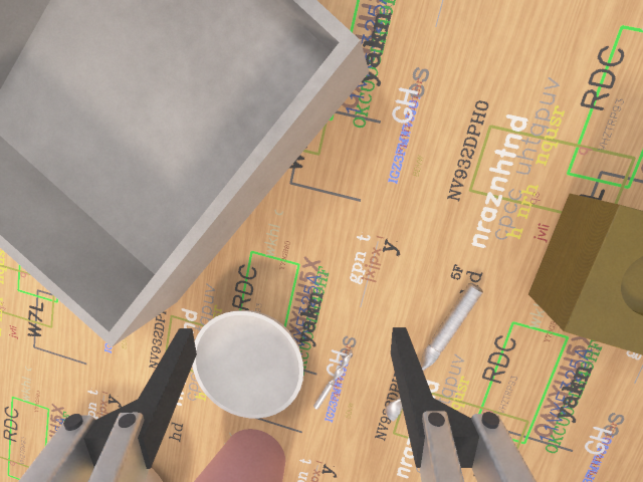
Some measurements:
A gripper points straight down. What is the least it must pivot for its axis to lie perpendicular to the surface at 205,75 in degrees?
0 degrees
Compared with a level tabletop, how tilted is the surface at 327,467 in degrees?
0 degrees
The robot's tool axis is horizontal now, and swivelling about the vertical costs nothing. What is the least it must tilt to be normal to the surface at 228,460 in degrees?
8 degrees
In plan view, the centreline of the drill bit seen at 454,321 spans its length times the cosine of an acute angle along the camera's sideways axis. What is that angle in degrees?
62 degrees
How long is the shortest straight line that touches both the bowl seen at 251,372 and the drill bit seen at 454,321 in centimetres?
6.9 centimeters
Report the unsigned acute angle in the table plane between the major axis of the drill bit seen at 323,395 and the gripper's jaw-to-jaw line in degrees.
61 degrees
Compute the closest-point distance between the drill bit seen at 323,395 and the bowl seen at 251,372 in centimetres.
2.6 centimeters
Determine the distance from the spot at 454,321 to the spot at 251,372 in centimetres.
16.0 centimeters
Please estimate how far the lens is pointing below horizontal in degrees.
75 degrees
